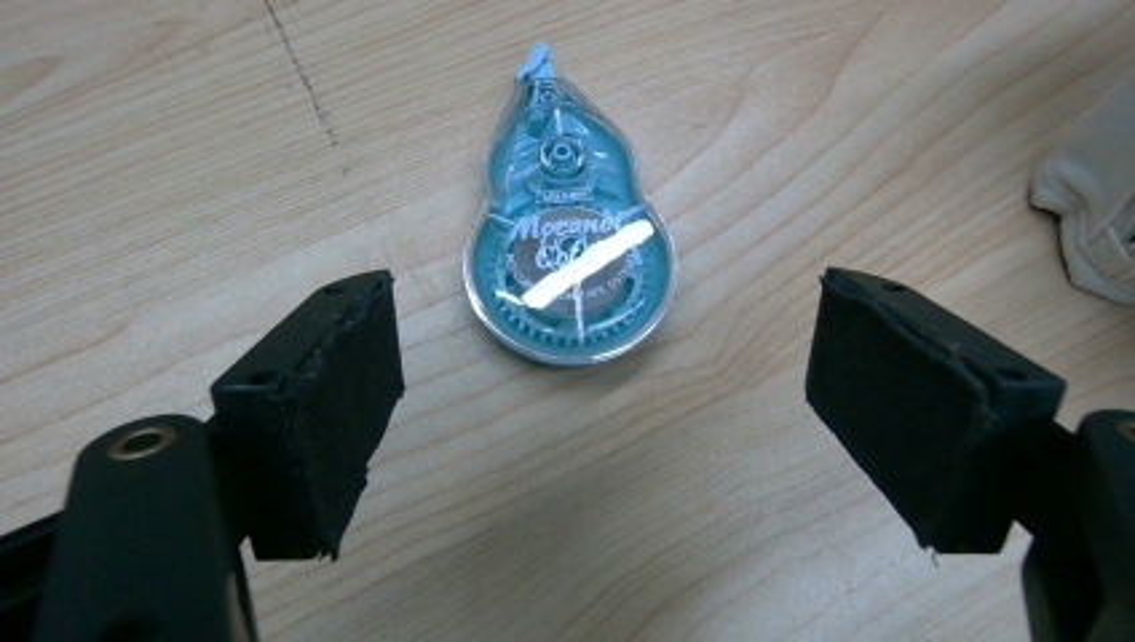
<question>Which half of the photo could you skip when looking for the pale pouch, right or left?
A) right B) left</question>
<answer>B</answer>
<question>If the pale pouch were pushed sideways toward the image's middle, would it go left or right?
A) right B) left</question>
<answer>B</answer>
